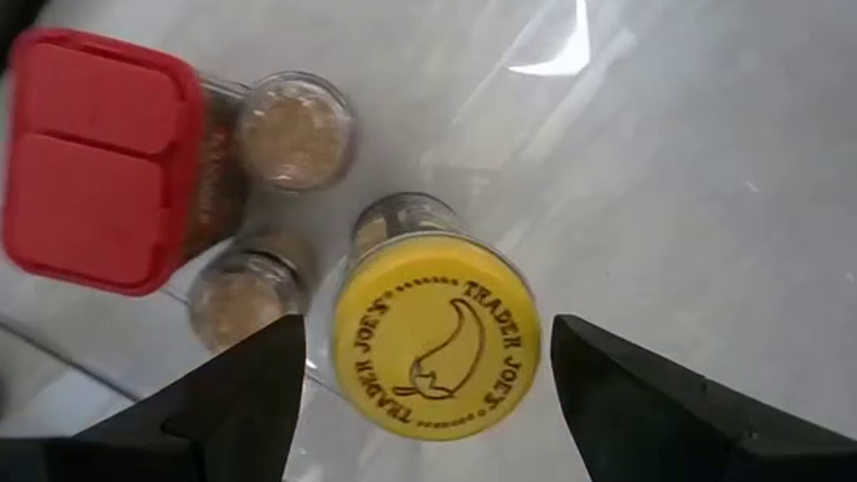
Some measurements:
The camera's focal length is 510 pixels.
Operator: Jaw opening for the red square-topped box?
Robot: 4.8 centimetres
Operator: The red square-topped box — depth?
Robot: 12.8 centimetres
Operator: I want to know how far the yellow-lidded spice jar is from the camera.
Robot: 11.2 centimetres
